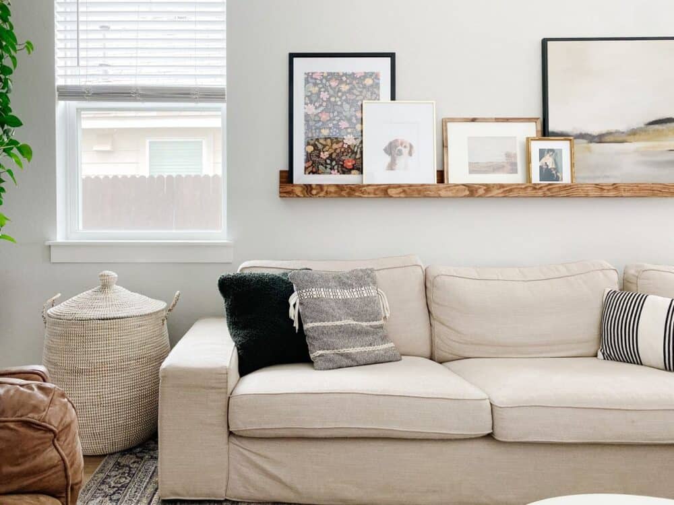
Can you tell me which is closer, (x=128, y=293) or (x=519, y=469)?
(x=519, y=469)

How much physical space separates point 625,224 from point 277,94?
187 cm

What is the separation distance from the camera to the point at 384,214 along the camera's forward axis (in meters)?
2.62

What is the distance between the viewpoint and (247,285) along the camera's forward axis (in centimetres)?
203

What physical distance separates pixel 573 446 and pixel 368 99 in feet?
5.78

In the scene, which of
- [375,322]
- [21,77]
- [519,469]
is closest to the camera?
[519,469]

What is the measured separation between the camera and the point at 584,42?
2.57m

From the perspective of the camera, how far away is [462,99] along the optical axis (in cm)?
260

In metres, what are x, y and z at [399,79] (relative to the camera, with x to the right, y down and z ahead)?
(0.31, -0.86, 2.60)

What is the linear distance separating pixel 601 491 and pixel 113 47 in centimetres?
287

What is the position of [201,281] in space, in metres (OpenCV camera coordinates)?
(-0.68, 0.15, 2.62)

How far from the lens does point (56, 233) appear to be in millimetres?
2605

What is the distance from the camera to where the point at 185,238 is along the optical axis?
2.69 m

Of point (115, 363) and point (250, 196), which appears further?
point (250, 196)

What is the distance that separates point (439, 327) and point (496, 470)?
0.67 m

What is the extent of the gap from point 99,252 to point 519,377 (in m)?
2.04

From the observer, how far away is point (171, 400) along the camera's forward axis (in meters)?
1.74

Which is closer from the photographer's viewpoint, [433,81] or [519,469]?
[519,469]

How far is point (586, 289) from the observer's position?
2271mm

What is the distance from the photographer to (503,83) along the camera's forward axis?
260 cm

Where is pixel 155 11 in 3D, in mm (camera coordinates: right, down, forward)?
(-918, -1218, 2627)

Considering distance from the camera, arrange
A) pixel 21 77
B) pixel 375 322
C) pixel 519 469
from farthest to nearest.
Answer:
pixel 21 77, pixel 375 322, pixel 519 469

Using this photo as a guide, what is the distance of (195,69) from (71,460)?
6.90ft
